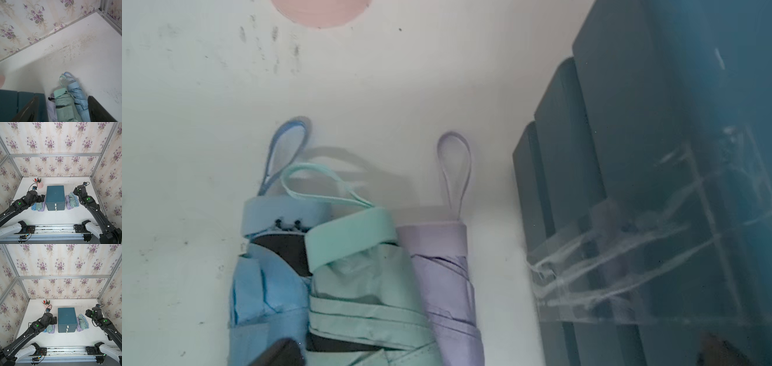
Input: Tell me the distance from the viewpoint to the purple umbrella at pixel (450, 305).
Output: 0.263 m
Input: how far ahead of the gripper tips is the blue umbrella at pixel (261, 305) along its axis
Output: 0.104 m
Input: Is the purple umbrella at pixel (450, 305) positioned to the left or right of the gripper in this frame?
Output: left
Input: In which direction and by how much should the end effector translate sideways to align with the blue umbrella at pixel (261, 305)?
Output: left 0.145 m
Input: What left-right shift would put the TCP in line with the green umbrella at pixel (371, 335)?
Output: left 0.076 m
